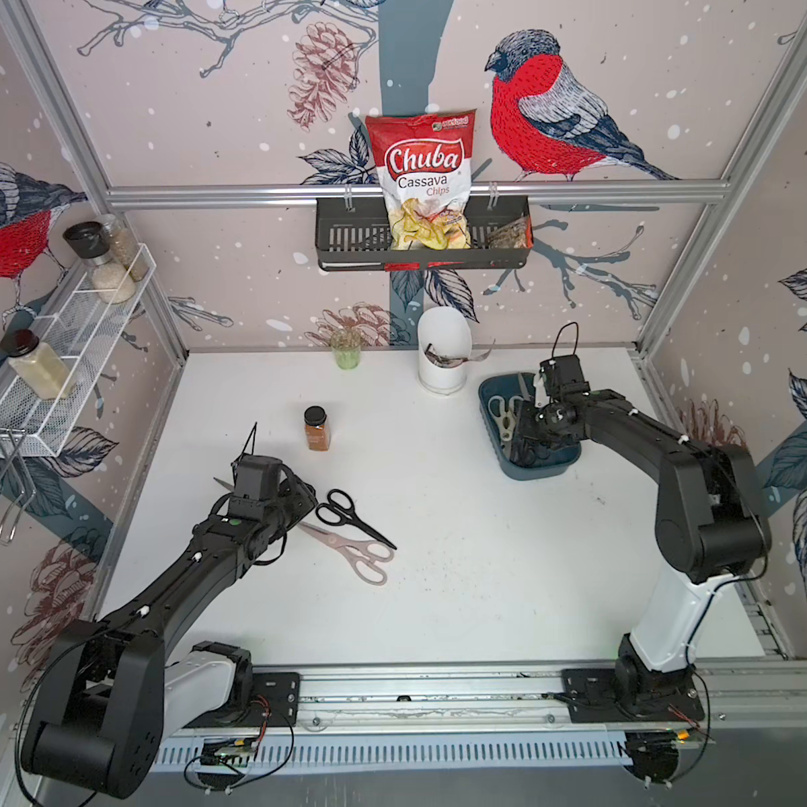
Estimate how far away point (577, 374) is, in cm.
79.5
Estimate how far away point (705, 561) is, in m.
0.508
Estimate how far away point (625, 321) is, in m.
1.232
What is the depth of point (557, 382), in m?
0.806
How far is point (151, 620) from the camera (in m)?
0.462
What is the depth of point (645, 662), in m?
0.640
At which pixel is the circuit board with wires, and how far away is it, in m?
(268, 751), 0.711 m
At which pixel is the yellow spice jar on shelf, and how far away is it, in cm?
(41, 367), 67.5 cm
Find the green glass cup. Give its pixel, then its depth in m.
(346, 359), 1.147 m
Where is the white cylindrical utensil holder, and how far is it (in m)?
(447, 329), 1.071 m
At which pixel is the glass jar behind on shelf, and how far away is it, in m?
(135, 263), 0.880 m
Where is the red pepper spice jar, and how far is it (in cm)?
(315, 415), 97.6 cm
